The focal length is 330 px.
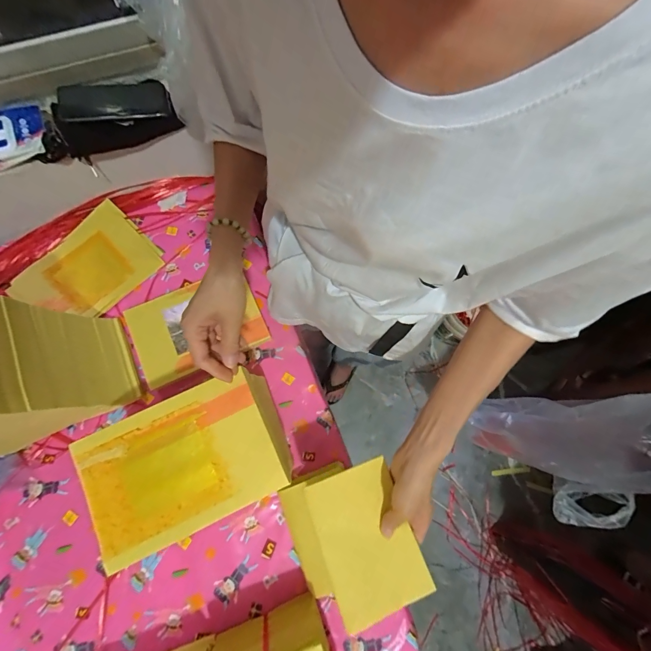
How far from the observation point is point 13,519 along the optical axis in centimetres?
55.5

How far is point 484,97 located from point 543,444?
798mm

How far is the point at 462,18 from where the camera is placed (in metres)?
0.141

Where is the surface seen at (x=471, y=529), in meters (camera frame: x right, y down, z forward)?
(0.534, 0.746, 1.221)

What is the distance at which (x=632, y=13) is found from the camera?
128mm

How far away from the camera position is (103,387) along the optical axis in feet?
1.749

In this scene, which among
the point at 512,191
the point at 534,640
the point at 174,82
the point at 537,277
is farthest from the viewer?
the point at 534,640

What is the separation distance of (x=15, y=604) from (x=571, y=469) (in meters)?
1.059

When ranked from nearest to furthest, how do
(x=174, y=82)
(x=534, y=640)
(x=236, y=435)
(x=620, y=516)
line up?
(x=236, y=435) < (x=174, y=82) < (x=620, y=516) < (x=534, y=640)

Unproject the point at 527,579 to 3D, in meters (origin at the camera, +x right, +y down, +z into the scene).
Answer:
(0.665, 0.836, 1.100)

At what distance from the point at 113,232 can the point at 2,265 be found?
0.211 m

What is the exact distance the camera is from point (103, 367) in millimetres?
550

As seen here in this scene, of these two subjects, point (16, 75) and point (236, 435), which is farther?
point (16, 75)

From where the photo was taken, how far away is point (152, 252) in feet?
2.182

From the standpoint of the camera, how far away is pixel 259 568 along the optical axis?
54.6cm

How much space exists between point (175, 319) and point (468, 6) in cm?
58.6

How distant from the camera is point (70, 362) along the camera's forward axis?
497 millimetres

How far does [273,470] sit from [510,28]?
43.4 centimetres

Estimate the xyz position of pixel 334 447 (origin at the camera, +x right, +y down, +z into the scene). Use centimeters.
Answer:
(1.6, 21.8, 59.6)

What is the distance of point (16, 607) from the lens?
0.526 m

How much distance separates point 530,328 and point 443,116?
0.911 ft

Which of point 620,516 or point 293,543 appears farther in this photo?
point 620,516

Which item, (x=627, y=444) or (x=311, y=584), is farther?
(x=627, y=444)
